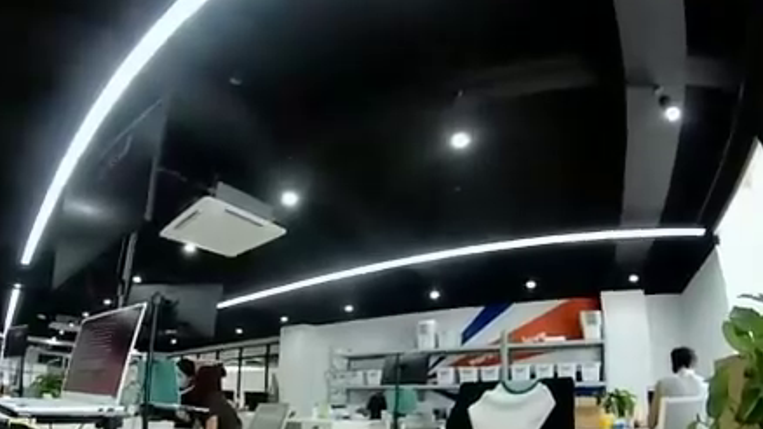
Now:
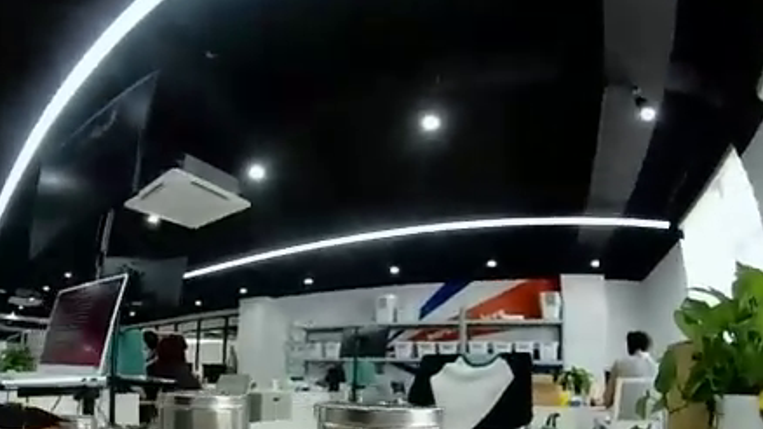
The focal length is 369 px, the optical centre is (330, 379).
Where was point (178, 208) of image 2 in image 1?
[214, 236]
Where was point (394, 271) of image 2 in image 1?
[434, 296]
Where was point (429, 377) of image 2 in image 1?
[467, 407]
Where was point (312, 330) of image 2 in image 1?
[354, 357]
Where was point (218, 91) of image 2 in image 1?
[246, 118]
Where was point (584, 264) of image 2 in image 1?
[623, 279]
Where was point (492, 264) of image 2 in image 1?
[531, 284]
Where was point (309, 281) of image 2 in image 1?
[349, 308]
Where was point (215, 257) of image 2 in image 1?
[251, 285]
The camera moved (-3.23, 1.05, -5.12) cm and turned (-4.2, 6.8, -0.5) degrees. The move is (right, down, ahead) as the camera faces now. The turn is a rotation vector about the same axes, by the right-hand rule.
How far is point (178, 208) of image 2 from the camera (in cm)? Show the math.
Match in image 1: (214, 236)
Lens distortion: too large to triangulate
Estimated depth ≈ 307.7 cm
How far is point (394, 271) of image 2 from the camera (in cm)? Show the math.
Match in image 1: (434, 296)
Lens distortion: small
With the camera's turn undone = (434, 296) rotated by (4.2, -6.8, 0.5) degrees = (390, 270)
Parallax in x = 390 − 394 = -4 px, too small to triangulate
Estimated depth ≈ 544.6 cm
